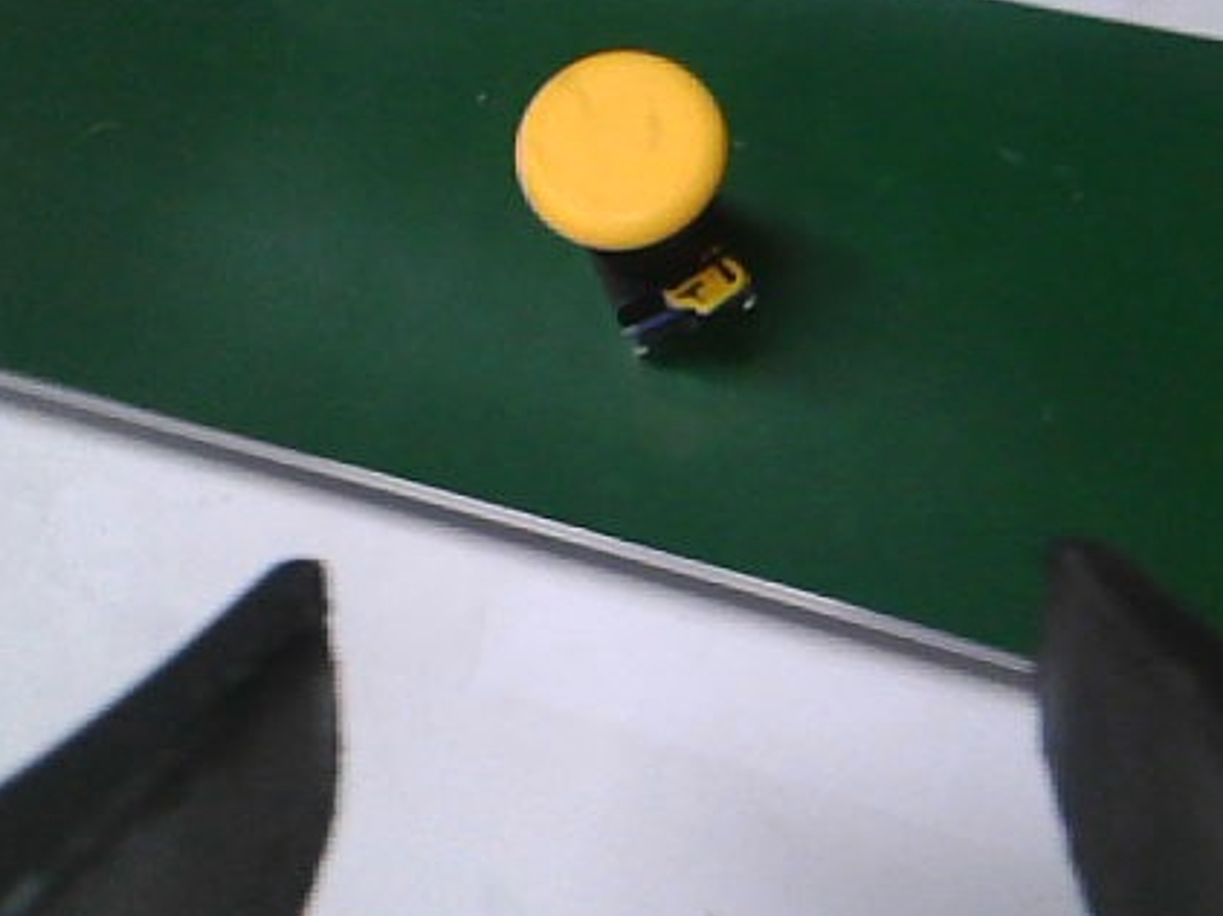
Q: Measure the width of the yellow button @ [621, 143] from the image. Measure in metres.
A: Roughly 0.036 m.
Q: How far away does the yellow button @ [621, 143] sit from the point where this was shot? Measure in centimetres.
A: It's 24.8 cm away.
